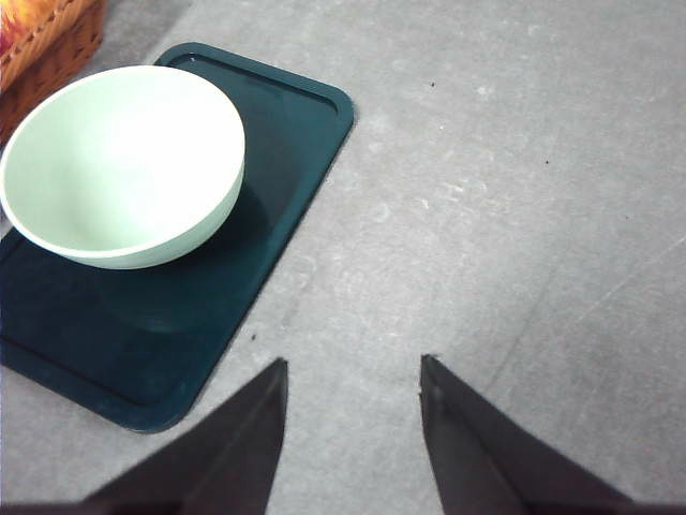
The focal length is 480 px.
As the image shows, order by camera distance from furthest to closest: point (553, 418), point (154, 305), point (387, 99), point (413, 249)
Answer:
point (387, 99)
point (413, 249)
point (154, 305)
point (553, 418)

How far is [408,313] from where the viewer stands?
298 mm

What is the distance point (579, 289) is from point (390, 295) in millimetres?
119

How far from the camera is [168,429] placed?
26.7cm

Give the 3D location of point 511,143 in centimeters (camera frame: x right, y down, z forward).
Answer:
(11.8, -8.3, 35.8)

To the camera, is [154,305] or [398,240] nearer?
[154,305]

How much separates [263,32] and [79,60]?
0.145m

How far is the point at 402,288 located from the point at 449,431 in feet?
0.694

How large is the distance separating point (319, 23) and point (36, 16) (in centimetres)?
20.9

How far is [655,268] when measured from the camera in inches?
12.34

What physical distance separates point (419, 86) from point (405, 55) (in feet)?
0.116

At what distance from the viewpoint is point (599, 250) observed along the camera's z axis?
31.9 cm

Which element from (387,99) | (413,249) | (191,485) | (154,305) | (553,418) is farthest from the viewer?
(387,99)

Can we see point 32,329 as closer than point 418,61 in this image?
Yes

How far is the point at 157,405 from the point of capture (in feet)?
0.872

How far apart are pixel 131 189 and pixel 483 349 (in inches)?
9.80

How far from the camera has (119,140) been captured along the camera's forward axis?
0.322 meters

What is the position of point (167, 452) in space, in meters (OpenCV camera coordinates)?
(-0.030, 0.032, 0.080)

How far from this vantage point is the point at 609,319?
0.298 metres

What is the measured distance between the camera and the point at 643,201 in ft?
1.104

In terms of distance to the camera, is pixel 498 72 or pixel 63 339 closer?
pixel 63 339

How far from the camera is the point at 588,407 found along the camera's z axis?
0.274 meters

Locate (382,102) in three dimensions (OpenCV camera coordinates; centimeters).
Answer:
(2.3, -11.9, 37.5)
